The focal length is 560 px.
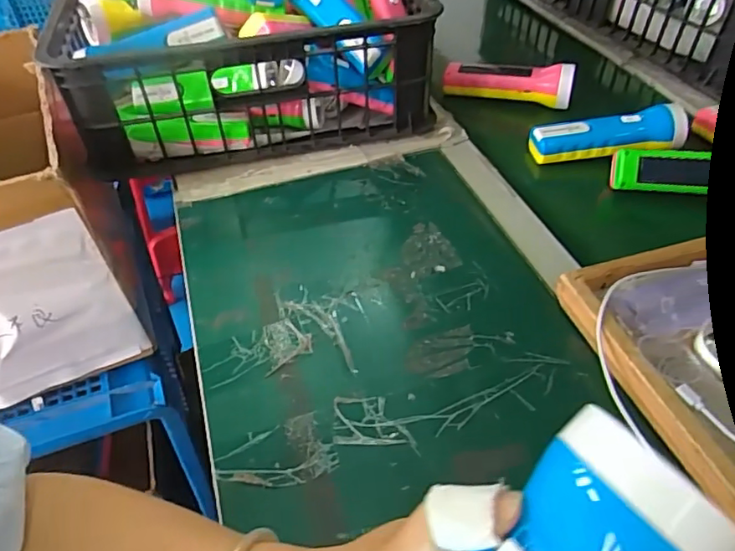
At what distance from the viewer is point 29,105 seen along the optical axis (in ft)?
2.460

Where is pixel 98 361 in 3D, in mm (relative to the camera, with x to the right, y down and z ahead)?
(-306, 98, 635)

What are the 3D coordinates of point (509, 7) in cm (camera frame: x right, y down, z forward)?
(26.8, -50.5, 105.5)

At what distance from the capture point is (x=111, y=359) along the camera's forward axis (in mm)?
643

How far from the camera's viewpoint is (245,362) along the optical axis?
436 millimetres

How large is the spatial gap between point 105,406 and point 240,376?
0.288m

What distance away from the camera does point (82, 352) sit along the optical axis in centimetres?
61.6

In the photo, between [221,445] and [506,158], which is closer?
[221,445]

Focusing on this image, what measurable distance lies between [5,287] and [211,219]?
200mm

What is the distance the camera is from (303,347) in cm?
44.3

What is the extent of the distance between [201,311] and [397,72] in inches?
12.67

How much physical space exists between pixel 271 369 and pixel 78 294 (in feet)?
0.868

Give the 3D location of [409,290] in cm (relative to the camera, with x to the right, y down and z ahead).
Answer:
(3.7, 1.3, 48.5)

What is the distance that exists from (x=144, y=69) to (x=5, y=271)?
23.0 centimetres

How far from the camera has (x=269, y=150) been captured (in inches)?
24.73

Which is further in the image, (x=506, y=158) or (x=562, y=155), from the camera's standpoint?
(x=506, y=158)

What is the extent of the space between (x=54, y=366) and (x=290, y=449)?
14.53 inches

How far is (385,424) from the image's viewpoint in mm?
393

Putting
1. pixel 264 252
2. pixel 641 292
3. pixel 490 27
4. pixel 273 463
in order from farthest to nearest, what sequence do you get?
pixel 490 27, pixel 264 252, pixel 641 292, pixel 273 463

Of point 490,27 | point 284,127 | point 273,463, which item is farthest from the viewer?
point 490,27

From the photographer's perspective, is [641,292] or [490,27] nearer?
[641,292]

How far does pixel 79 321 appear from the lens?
58.9cm

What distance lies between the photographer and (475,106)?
743 millimetres
